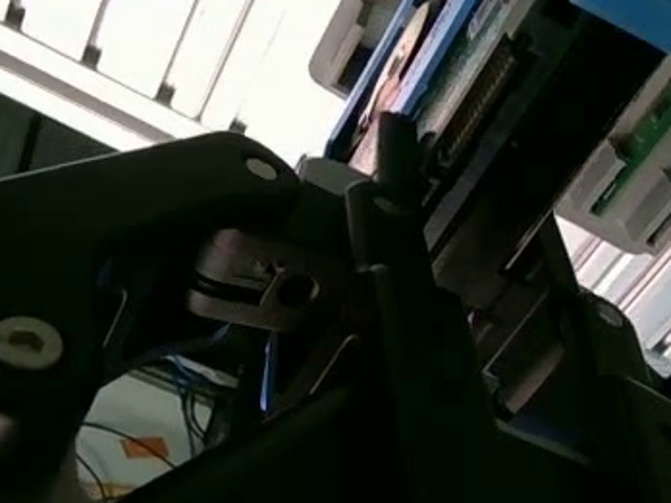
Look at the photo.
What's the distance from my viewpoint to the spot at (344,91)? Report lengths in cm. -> Approx. 37.1 centimetres.
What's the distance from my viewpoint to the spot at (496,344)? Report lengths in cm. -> Approx. 13.6 centimetres.
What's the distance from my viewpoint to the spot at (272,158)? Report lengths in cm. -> Approx. 11.6 centimetres.
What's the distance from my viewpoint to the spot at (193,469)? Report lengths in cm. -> Approx. 7.2 centimetres.
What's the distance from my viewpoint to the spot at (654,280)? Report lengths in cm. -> Approx. 41.9 centimetres.
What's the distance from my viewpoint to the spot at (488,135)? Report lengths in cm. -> Approx. 12.5 centimetres.
